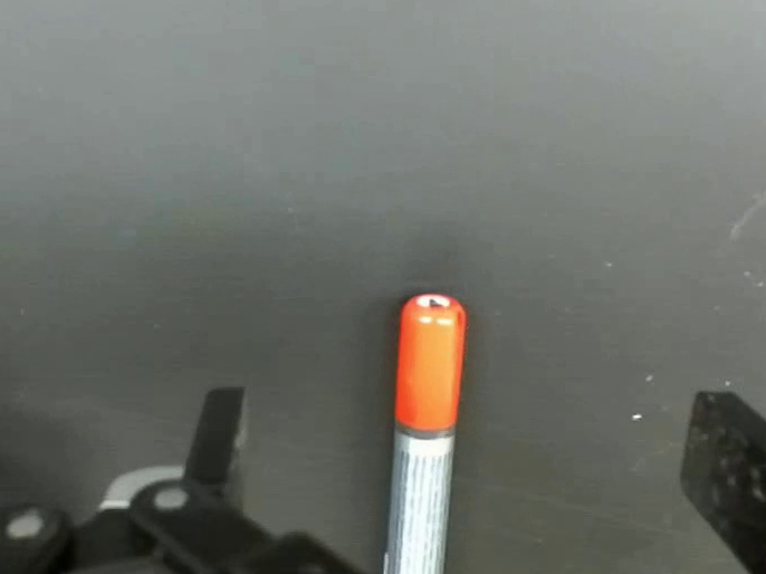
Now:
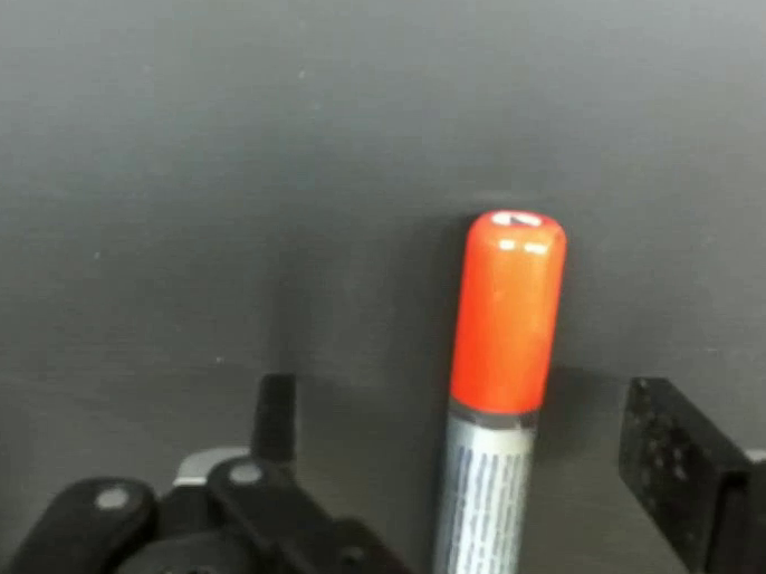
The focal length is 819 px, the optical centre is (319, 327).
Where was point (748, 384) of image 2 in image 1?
[602, 405]
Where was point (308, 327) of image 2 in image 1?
[297, 371]
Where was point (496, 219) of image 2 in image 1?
[420, 302]
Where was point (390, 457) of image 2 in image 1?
[356, 458]
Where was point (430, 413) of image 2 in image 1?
[382, 430]
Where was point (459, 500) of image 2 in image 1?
[402, 487]
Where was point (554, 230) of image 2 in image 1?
[457, 309]
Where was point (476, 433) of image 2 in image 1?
[411, 442]
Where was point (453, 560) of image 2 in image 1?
[400, 527]
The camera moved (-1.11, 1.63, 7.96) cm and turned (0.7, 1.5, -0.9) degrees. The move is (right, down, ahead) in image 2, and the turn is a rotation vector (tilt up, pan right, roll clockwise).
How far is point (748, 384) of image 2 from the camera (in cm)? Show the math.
In image 1: (602, 405)
Lens distortion: small
Without the rotation = (602, 405) rotated by (-0.7, -1.5, 0.9) degrees = (577, 419)
Parallax in x = 577 - 748 = -171 px
Pixels from centre = 577 - 319 = 258 px
Depth = (focal length * move right - pixels from centre * move ahead) / parallax = (819 * (-1.11) - 258 * 7.96) / (-171) = (-909.09 - 2053.68) / (-171) = -2962.77 / (-171) = 17.3 cm
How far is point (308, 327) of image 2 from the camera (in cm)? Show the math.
In image 1: (297, 371)
Lens distortion: small
Without the rotation = (297, 371) rotated by (-0.7, -1.5, 0.9) degrees = (275, 381)
Parallax in y = 381 - 327 = 54 px
Pixels from centre = 381 - 327 = 54 px
Depth = (focal length * move down - pixels from centre * move ahead) / parallax = (819 * 1.63 - 54 * 7.96) / 54 = (1334.97 - 429.84) / 54 = 905.13 / 54 = 16.8 cm
